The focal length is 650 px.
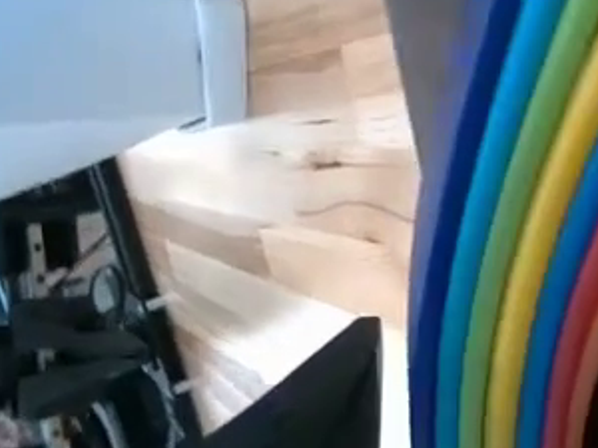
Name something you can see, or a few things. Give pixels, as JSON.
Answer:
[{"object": "nested measuring cups", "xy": [593, 174]}]

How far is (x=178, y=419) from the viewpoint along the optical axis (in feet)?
2.669

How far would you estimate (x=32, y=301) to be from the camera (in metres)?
0.442

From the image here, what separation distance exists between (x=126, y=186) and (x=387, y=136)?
0.531m

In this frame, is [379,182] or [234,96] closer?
[379,182]

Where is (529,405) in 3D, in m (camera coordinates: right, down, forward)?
(0.028, 0.022, 0.076)

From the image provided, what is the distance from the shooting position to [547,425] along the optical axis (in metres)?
0.076

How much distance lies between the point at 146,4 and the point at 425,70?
15.7cm

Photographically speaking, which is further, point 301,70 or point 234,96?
point 234,96

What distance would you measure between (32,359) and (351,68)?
28.9 cm

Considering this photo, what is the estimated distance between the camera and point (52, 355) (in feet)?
1.430

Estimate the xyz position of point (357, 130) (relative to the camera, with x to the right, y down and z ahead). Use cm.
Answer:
(2.7, -4.2, 29.0)

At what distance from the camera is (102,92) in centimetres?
32.3

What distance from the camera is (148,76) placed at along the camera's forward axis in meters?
0.335

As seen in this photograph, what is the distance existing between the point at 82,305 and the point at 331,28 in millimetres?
267

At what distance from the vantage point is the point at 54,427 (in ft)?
1.458

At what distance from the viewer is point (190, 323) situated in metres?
0.682

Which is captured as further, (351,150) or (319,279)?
(319,279)
